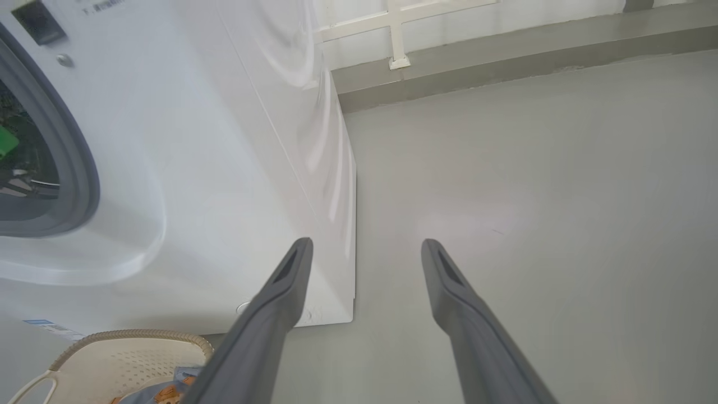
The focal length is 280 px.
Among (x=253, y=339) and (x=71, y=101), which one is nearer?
(x=253, y=339)

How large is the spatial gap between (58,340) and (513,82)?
1.359 meters

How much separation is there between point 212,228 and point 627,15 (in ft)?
4.443

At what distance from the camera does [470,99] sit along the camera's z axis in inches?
32.89

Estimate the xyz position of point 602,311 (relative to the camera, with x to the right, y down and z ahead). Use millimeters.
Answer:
(346, 156, 365)

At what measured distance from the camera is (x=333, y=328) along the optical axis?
0.441 metres

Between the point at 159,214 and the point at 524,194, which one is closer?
the point at 159,214

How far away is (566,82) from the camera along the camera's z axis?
773mm

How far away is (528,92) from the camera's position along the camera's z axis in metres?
0.785

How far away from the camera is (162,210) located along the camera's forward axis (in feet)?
0.798

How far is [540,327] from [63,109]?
0.563m

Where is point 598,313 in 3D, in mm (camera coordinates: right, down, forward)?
(339, 160, 364)

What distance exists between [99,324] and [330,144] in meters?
0.486

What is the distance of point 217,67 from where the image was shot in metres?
0.168

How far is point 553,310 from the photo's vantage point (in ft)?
1.253

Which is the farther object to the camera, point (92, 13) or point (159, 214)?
point (159, 214)

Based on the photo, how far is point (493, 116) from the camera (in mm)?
754

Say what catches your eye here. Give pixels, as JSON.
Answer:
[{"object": "blue label", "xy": [42, 325]}]
